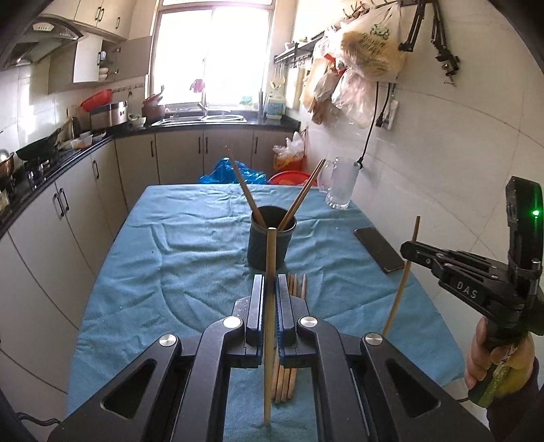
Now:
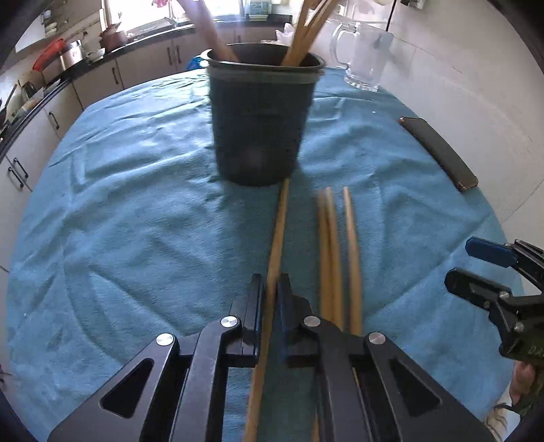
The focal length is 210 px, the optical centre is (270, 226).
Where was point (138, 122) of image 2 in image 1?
[198, 221]
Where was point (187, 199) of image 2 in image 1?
[234, 272]
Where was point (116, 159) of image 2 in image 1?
[190, 243]
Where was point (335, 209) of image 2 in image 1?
[297, 283]
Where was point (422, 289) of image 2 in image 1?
[338, 318]
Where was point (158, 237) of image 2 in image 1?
[221, 285]
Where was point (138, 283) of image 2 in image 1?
[212, 301]
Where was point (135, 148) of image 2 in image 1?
[202, 240]
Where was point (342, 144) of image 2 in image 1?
[310, 252]
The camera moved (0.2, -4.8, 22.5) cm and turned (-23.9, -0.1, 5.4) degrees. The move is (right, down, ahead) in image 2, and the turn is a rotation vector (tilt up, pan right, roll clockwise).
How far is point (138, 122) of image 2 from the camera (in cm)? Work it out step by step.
Same point in image 1: (198, 221)
Lens distortion: too large to triangulate
Depth ≈ 22.4 cm
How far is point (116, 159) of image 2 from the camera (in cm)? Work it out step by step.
Same point in image 1: (190, 243)
Lens distortion: too large to triangulate
Depth ≈ 18.2 cm
